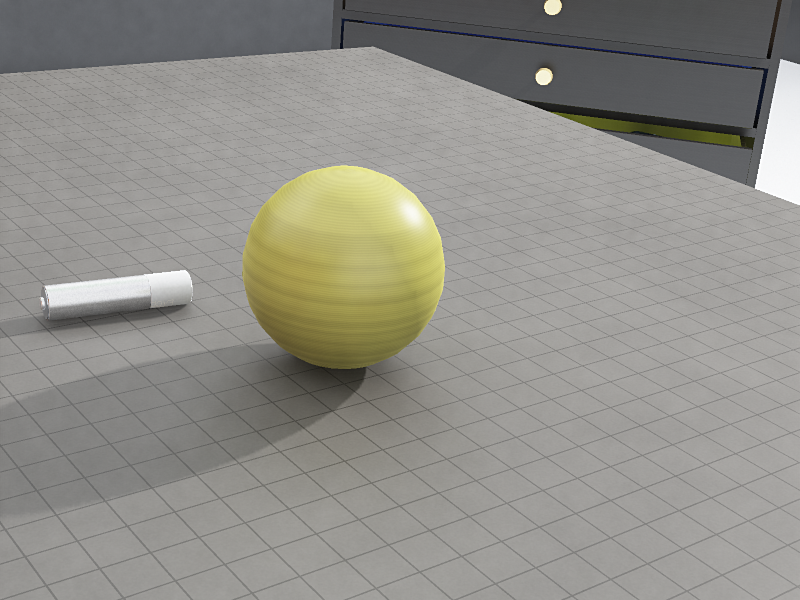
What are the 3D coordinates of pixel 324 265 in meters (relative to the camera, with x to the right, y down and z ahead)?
(-0.020, -0.009, 0.324)

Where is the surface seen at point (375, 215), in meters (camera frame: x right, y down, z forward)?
(-0.006, -0.022, 0.329)

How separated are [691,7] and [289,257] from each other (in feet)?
5.721

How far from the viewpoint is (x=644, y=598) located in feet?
0.879

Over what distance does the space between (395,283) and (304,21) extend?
356.8 centimetres

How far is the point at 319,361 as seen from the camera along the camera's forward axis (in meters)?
0.342

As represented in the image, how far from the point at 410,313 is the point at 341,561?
0.084 meters

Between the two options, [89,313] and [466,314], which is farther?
[466,314]

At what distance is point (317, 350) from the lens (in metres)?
0.336

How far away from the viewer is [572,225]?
0.488 m

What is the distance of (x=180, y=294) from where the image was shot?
38.3 centimetres

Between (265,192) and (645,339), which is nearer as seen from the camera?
(645,339)

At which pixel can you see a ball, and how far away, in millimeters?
(343, 267), 324 millimeters

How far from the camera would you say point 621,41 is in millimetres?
1984

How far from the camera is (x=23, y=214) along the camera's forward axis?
0.452 m

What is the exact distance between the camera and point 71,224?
446mm

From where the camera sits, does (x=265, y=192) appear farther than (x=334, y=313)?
Yes

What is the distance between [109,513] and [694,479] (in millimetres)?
144
